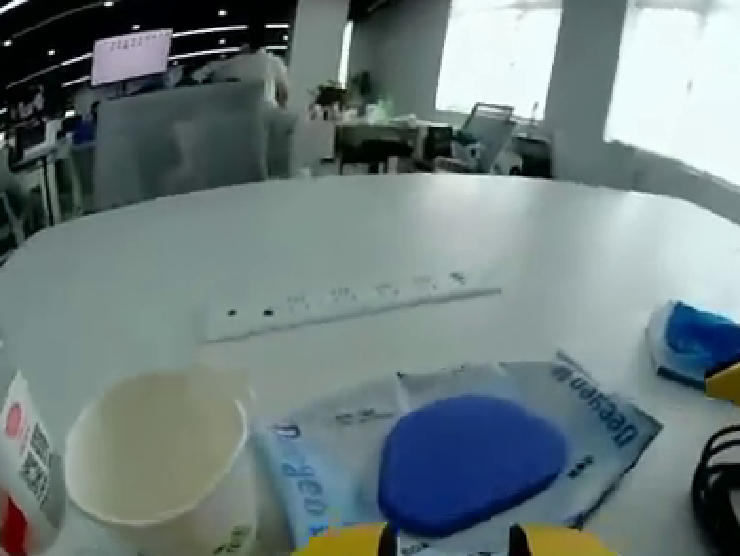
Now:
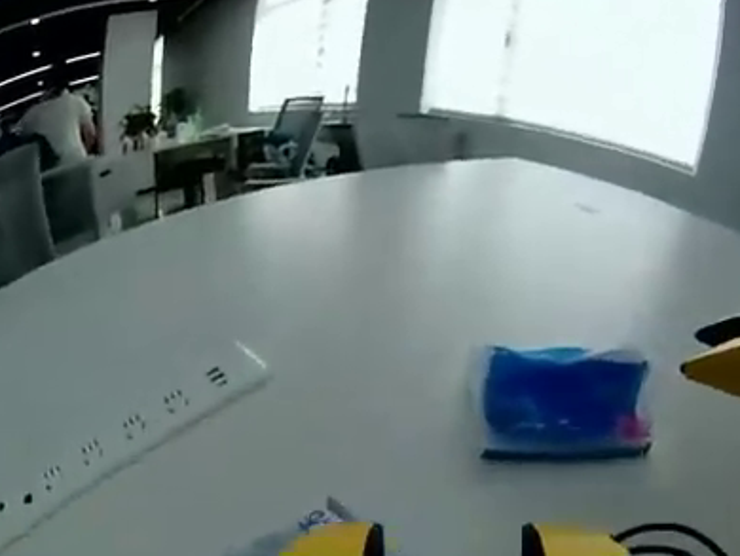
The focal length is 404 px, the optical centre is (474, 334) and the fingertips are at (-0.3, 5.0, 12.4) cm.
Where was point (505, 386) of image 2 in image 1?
[681, 329]
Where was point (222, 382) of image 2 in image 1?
[459, 283]
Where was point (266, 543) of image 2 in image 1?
[509, 366]
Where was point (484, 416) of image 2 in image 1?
[665, 342]
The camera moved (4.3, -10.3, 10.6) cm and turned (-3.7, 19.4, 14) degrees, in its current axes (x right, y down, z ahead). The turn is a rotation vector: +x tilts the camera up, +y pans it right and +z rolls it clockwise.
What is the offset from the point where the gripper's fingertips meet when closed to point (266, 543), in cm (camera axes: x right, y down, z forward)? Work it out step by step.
Same point in image 1: (509, 366)
Lens distortion: too large to triangulate
Estimated depth ≈ 17.6 cm
Right of the camera ≈ -11.3 cm
Down from the camera ≈ 11.3 cm
From the fingertips = (right, down, depth) - fingertips = (-11.3, 11.3, 17.6) - (-0.3, 5.0, 12.4) = (-11.0, 6.3, 5.2) cm
If I closed now, would that point be between the fingertips? no
